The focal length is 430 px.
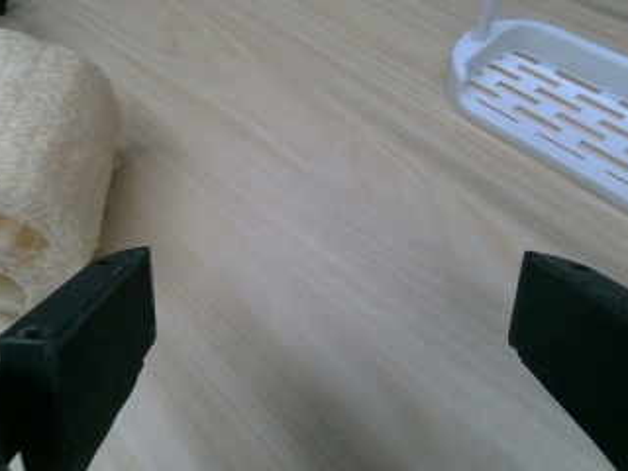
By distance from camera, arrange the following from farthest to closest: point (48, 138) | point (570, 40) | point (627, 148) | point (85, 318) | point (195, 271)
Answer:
point (570, 40), point (627, 148), point (195, 271), point (48, 138), point (85, 318)

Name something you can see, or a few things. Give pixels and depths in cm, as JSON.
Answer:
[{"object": "table", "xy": [316, 197], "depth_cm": 18.1}, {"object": "white rack", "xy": [599, 97], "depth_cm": 20.7}]

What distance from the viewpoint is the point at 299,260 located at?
0.17 metres

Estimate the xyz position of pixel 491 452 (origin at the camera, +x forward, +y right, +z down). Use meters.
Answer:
(0.130, 0.053, 0.065)

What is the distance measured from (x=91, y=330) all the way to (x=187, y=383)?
0.09 meters

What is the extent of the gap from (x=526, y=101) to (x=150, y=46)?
20.2 cm

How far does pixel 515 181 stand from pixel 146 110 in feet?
0.58

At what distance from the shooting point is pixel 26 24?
256 millimetres

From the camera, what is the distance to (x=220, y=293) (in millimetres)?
158

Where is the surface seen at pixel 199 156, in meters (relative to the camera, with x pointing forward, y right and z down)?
(0.193, -0.053, -0.037)

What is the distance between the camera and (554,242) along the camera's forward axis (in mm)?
168

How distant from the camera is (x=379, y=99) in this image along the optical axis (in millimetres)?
212

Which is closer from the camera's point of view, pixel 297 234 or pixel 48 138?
pixel 48 138

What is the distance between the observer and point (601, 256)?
0.541 feet

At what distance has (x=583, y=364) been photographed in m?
0.08

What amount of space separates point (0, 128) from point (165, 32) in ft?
0.48

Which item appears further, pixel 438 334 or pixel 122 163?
pixel 122 163

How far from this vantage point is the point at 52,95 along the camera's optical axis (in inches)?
5.57
